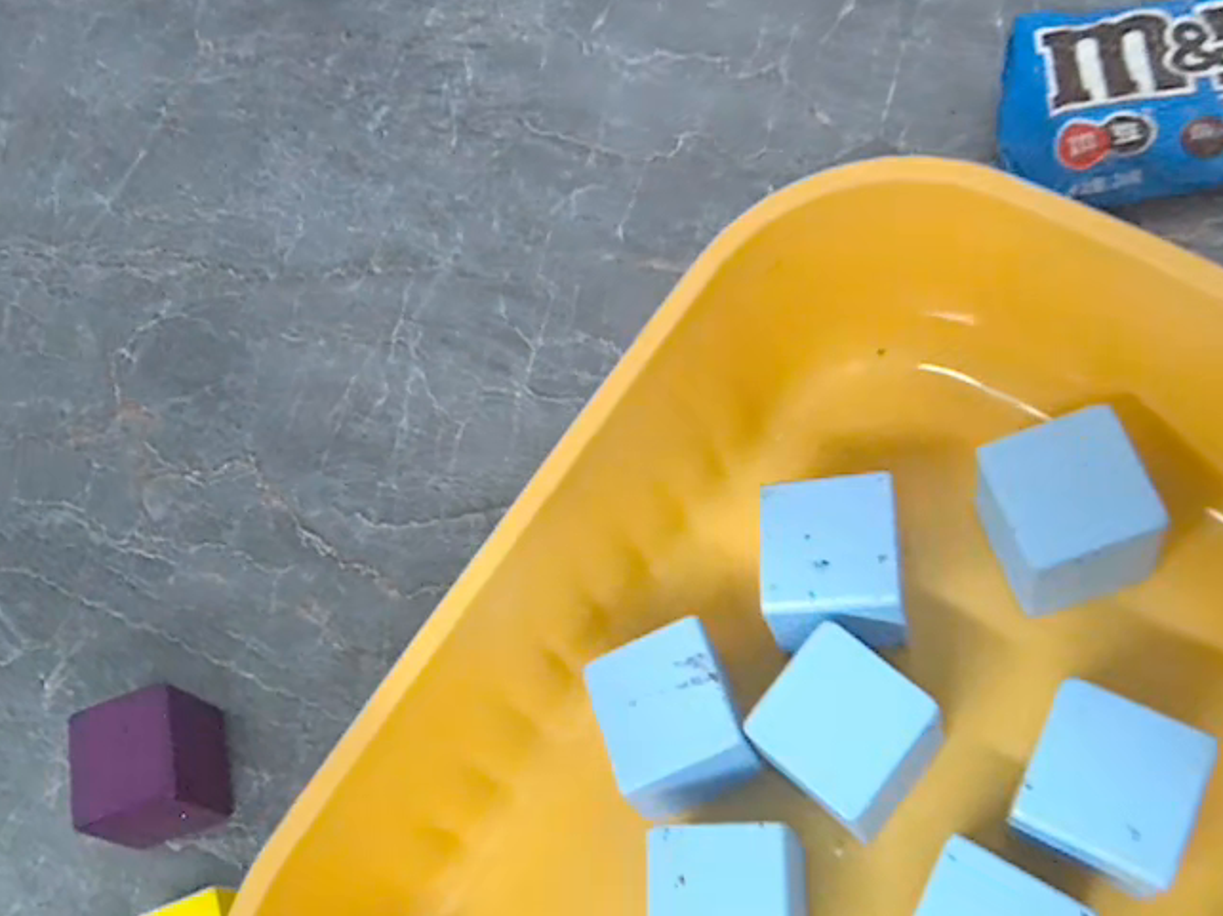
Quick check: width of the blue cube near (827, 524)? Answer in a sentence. The real-world width of the blue cube near (827, 524) is close to 3.0 centimetres.
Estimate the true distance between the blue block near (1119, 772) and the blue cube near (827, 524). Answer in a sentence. The blue cube near (827, 524) lies at a distance from the blue block near (1119, 772) of about 7.5 centimetres.
